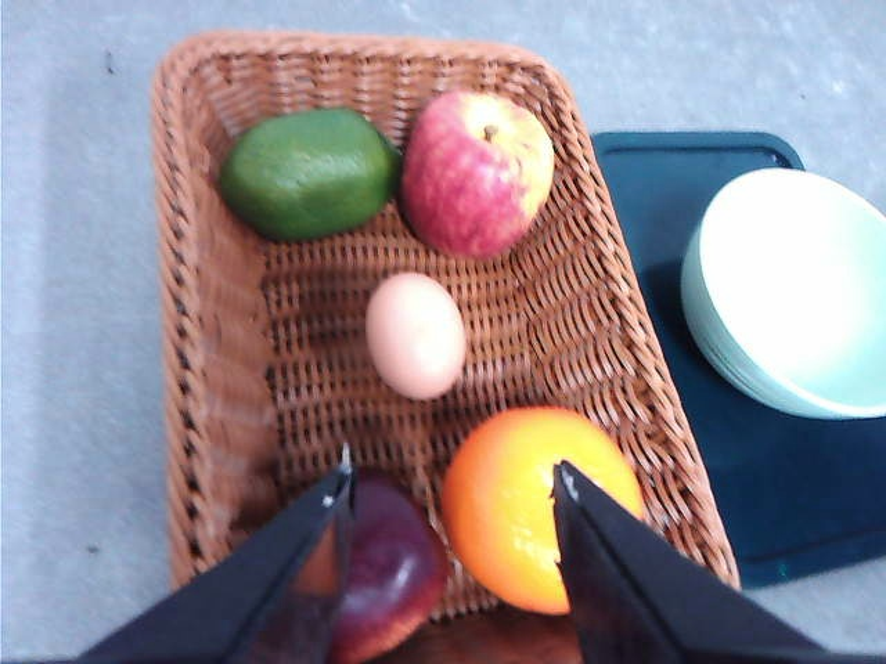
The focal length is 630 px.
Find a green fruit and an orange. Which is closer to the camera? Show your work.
Green fruit: at (309, 173), depth ≈ 26.9 cm
Orange: at (500, 476), depth ≈ 23.3 cm
Compare the depths: 23.3 < 26.9
Answer: orange
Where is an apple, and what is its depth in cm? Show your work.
Location: (478, 166)
Edge pixels: (456, 255), (496, 95)
Apparent span = √((496 − 456)² + (255 − 95)²) = 165 px
Real span ≈ 7.6 cm
Distance from the camera = focal length × real span / apparent span = 630 × 7.6 / 165 = 29.0 cm
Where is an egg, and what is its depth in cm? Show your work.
Location: (417, 345)
Edge pixels: (416, 273), (416, 399)
Apparent span = 399 − 273 = 126 px
Real span ≈ 5.6 cm
Distance from the camera = focal length × real span / apparent span = 630 × 5.6 / 126 = 28.0 cm
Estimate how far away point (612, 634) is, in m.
0.093
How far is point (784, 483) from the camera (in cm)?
33.4
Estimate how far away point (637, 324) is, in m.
0.277
